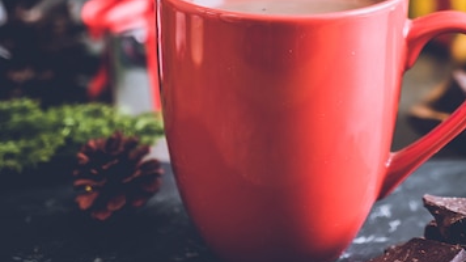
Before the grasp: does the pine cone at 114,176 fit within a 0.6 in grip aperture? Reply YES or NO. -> NO
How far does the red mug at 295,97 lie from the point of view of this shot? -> 0.451 m
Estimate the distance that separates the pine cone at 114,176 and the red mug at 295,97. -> 0.100 m
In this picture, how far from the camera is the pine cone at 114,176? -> 0.513 m
